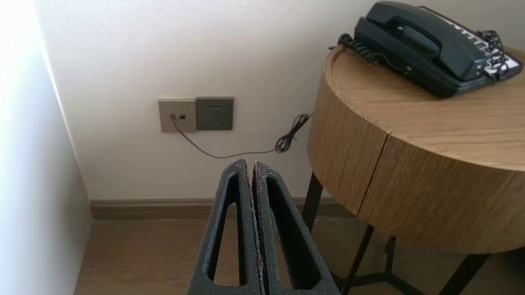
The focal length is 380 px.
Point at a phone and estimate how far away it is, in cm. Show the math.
Pixel: (452, 58)
Endpoints: (356, 25), (509, 78)
Size in the image = √((509 - 356)² + (78 - 25)²) = 162 px
Real size ≈ 23.2 cm
Depth = focal length × real size / size in the image = 380 × 23.2 / 162 = 54.4 cm
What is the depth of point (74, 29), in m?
0.761
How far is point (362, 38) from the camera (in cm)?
59.5
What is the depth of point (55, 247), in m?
0.903
